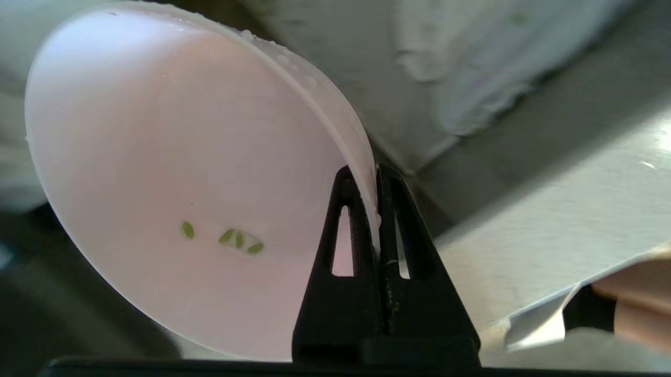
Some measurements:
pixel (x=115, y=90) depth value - 162 mm.
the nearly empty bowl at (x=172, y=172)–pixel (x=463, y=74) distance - 373 mm.
